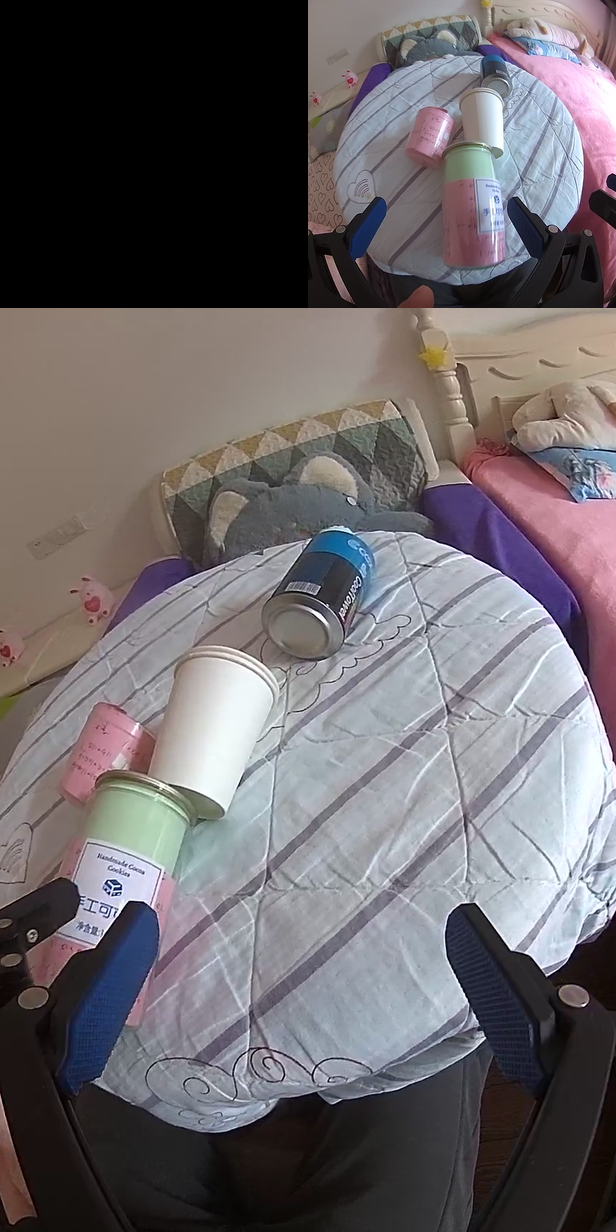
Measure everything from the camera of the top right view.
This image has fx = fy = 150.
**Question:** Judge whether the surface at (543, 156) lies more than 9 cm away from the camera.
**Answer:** Yes.

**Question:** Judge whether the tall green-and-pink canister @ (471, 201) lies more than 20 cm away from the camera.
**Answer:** No.

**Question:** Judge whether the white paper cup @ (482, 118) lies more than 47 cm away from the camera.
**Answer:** No.

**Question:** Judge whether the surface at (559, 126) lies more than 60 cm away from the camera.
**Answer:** No.

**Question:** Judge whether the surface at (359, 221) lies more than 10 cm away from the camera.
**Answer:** No.

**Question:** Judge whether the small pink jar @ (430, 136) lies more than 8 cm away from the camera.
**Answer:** Yes.

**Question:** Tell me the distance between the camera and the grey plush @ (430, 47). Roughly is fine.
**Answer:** 70 cm.

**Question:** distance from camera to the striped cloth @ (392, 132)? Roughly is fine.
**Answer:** 26 cm.

